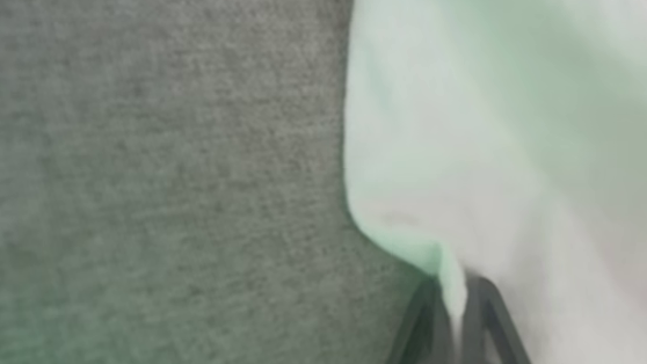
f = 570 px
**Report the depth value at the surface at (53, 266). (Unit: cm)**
9.3 centimeters.

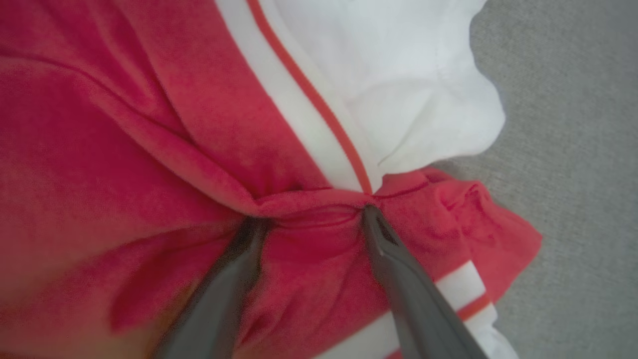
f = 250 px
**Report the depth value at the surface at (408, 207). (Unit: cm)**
9.8 centimeters.

